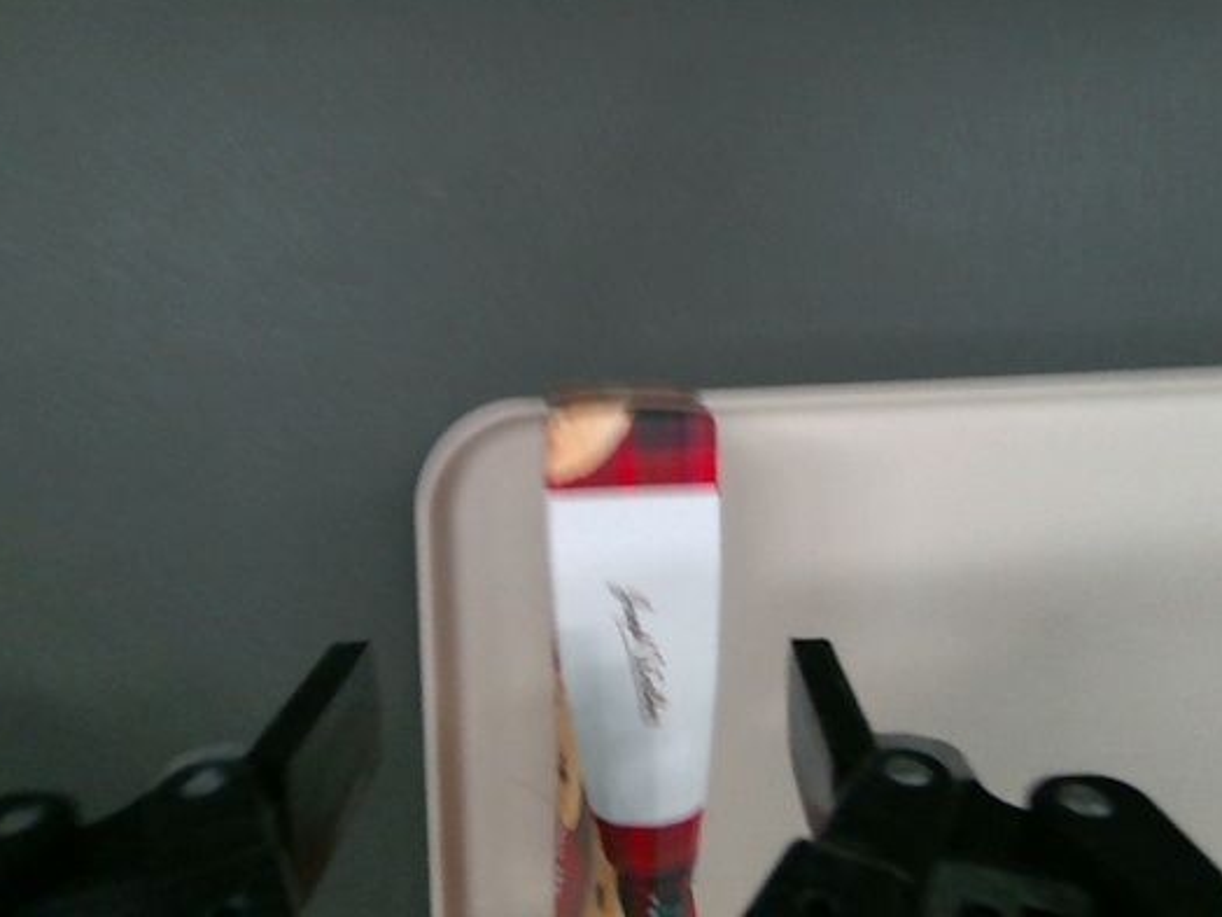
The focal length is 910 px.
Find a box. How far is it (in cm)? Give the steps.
Location: (630, 673)
Edges: (556, 652), (717, 652)
Size in the image = 717 - 556 = 161 px
True size ≈ 3.3 cm
Distance = focal length · true size / size in the image = 910 · 3.3 / 161 = 18.7 cm
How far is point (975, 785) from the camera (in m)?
0.12
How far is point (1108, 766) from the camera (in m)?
0.30
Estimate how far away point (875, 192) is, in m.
0.30
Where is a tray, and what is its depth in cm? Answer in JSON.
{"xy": [1055, 640], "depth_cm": 29.6}
